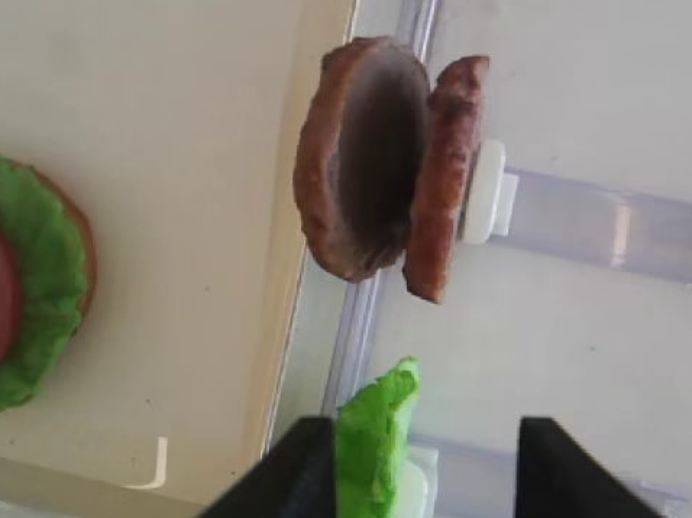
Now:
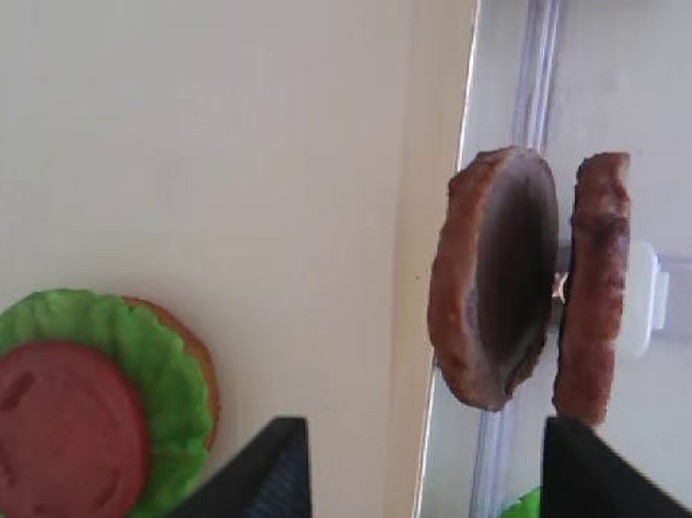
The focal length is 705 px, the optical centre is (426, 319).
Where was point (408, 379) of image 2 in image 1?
[285, 265]
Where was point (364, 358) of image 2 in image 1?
[243, 241]
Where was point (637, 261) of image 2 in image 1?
[487, 155]
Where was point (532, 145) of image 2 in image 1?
[417, 56]
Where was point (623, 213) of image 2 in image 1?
[472, 98]
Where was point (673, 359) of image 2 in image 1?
[524, 264]
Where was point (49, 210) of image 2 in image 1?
out of view
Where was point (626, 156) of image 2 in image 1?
[487, 58]
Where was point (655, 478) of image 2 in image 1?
[498, 369]
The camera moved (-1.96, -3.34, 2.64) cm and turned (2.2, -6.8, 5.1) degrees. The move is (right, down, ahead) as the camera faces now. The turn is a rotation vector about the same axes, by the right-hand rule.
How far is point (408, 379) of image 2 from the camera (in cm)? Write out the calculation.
Same point in image 1: (285, 265)
Lens distortion: small
With the camera's turn undone = (285, 265) rotated by (-2.2, 6.8, -5.1) degrees = (368, 302)
Disparity in y = 302 - 379 = -77 px
Pixels from centre = 302 - 319 = -17 px
Depth = (focal length * move down - pixels from centre * move ahead) / disparity = (705 * (-3.34) - (-17) * 2.64) / (-77) = (-2354.7 - (-44.88)) / (-77) = -2309.82 / (-77) = 30.0 cm
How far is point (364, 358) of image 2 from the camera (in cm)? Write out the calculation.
Same point in image 1: (243, 241)
Lens distortion: small
With the camera's turn undone = (243, 241) rotated by (-2.2, 6.8, -5.1) degrees = (326, 282)
Disparity in y = 282 - 358 = -76 px
Pixels from centre = 282 - 319 = -37 px
Depth = (focal length * move down - pixels from centre * move ahead) / disparity = (705 * (-3.34) - (-37) * 2.64) / (-76) = (-2354.7 - (-97.68)) / (-76) = -2257.02 / (-76) = 29.7 cm
